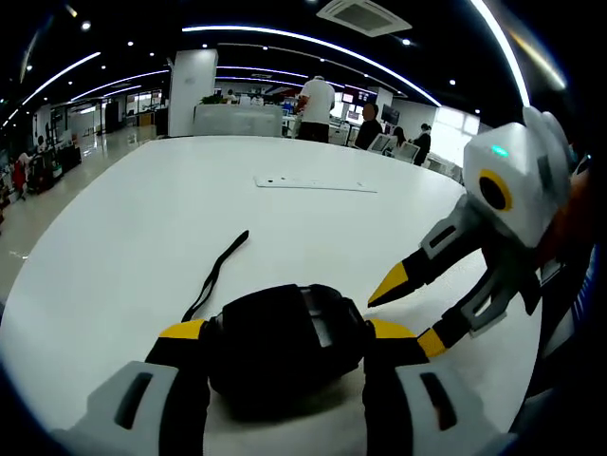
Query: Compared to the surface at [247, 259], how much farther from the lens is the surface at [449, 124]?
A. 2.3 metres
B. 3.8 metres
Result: B. 3.8 metres
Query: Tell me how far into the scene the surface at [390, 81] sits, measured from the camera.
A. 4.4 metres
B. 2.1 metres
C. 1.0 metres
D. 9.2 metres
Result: A. 4.4 metres
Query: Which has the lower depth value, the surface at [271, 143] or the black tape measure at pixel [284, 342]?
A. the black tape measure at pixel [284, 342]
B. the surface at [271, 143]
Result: A. the black tape measure at pixel [284, 342]
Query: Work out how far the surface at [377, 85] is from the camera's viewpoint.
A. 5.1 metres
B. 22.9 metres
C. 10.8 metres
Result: A. 5.1 metres
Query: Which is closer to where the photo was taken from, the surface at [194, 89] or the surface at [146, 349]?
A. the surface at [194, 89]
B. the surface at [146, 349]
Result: B. the surface at [146, 349]
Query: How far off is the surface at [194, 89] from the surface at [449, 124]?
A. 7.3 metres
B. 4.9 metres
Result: A. 7.3 metres
